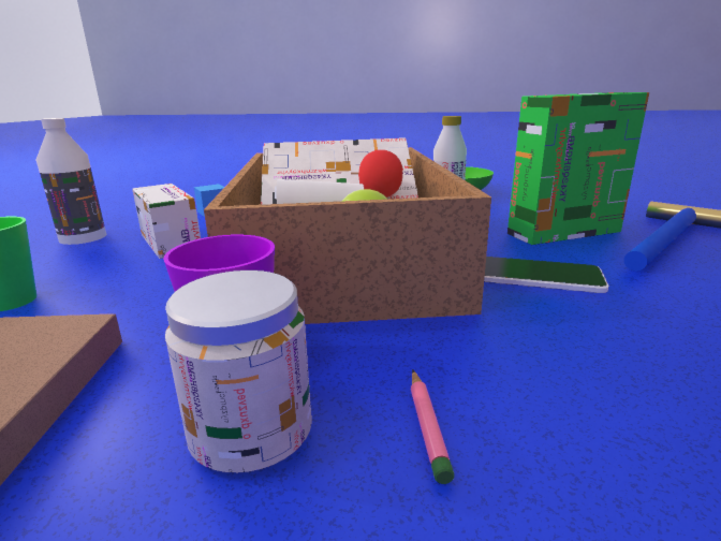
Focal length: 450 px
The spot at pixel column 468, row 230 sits 42.9 centimeters from the camera.
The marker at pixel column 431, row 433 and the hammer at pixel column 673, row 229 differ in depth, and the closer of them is the marker.
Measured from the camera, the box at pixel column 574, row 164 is 63.2 centimeters away.
